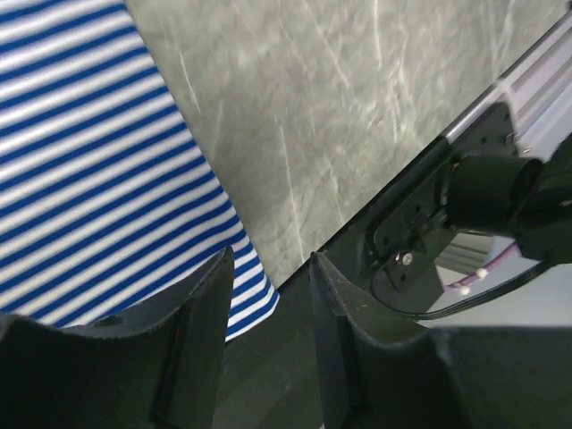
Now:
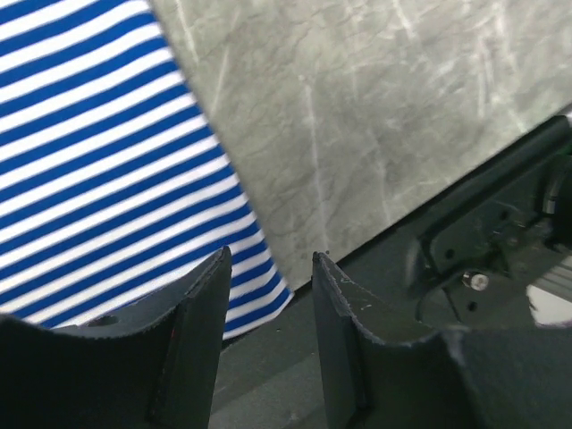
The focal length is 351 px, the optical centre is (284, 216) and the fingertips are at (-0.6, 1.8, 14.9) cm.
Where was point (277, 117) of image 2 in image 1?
[261, 151]
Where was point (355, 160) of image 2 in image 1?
[316, 178]
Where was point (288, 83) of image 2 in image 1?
[267, 124]
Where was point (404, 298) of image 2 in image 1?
[359, 279]
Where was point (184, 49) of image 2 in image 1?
[189, 103]
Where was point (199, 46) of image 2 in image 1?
[201, 100]
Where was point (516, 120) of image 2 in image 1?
[416, 141]
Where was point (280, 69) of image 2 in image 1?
[260, 114]
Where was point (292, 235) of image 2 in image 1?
[276, 241]
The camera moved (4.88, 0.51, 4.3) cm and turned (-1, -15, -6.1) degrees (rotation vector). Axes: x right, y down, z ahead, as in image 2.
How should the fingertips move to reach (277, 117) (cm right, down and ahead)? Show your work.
Same point in image 1: (261, 151)
Lens distortion: small
With the camera's turn undone = (261, 151) rotated by (1, 15, 6.1) degrees = (361, 146)
Disparity in x = 361 - 277 = 84 px
Pixels from centre = 361 - 284 = 77 px
Depth = (focal length * move right - pixels from centre * move ahead) / disparity = (351 * 4.88 - 77 * 4.3) / 84 = (1712.88 - 331.1) / 84 = 1381.78 / 84 = 16.4 cm
Right of the camera = (x - centre x) * depth / focal length = (277 - 284) * 16.4 / 351 = -0.3 cm
Down from the camera = (y - centre y) * depth / focal length = (117 - 216) * 16.4 / 351 = -4.6 cm
Offset = (right, down, depth) - fingertips = (-0.3, -4.6, 16.4) - (-0.6, 1.8, 14.9) = (0.3, -6.4, 1.5) cm
Between the fingers? no
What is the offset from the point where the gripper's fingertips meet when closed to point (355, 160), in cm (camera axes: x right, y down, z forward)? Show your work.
Same point in image 1: (316, 178)
Lens distortion: small
With the camera's turn undone = (316, 178) rotated by (1, 15, 6.1) degrees = (418, 178)
Disparity in x = 418 - 355 = 63 px
Pixels from centre = 418 - 284 = 134 px
Depth = (focal length * move right - pixels from centre * move ahead) / disparity = (351 * 4.88 - 134 * 4.3) / 63 = (1712.88 - 576.2) / 63 = 1136.68 / 63 = 18.0 cm
Right of the camera = (x - centre x) * depth / focal length = (355 - 284) * 18.0 / 351 = 3.6 cm
Down from the camera = (y - centre y) * depth / focal length = (160 - 216) * 18.0 / 351 = -2.9 cm
Offset = (right, down, depth) - fingertips = (3.6, -2.9, 18.0) - (-0.6, 1.8, 14.9) = (4.2, -4.7, 3.1) cm
Between the fingers? no
